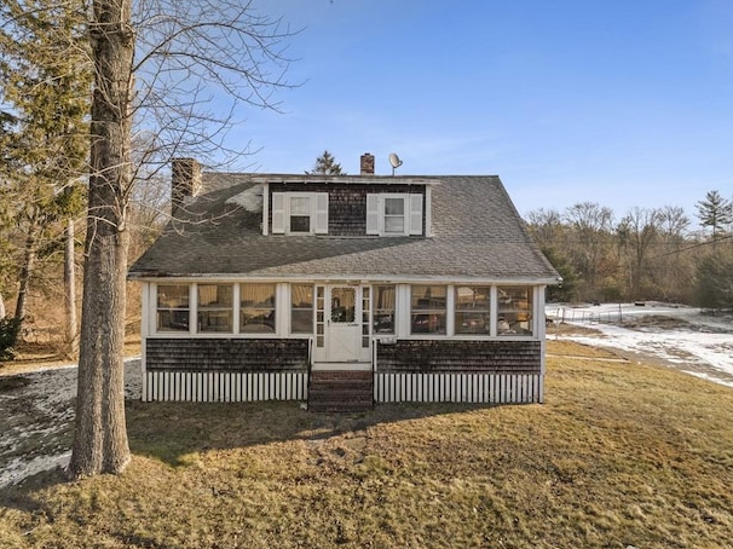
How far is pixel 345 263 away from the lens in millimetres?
10301

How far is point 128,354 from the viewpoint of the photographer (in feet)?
51.8

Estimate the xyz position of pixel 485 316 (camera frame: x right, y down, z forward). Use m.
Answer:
(2.91, 1.02, 10.13)

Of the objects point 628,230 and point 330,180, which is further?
point 628,230

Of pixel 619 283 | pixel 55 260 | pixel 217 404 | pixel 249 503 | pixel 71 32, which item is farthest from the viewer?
pixel 619 283

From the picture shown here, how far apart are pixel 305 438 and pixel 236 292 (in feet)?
13.0

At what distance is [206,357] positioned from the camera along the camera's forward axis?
32.8 ft

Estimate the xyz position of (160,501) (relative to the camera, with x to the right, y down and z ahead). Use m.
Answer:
(-2.90, 3.18, 5.80)

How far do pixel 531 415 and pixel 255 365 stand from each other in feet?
21.1

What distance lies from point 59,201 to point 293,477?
497 inches

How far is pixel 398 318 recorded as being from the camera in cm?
1009

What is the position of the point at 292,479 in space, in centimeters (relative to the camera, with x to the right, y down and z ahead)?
(-116, 321, 647)

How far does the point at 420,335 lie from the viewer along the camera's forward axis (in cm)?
1009

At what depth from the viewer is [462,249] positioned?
10.9m

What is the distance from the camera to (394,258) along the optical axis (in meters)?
10.5

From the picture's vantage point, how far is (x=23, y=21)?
6.96m

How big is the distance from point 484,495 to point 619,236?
54.1 m

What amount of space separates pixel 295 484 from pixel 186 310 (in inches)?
215

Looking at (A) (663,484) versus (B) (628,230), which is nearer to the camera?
(A) (663,484)

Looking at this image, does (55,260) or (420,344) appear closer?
(420,344)

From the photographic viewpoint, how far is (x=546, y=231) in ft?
173

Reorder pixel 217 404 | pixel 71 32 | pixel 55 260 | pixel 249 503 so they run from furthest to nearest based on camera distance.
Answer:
1. pixel 55 260
2. pixel 217 404
3. pixel 71 32
4. pixel 249 503

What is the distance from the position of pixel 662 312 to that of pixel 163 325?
128 feet
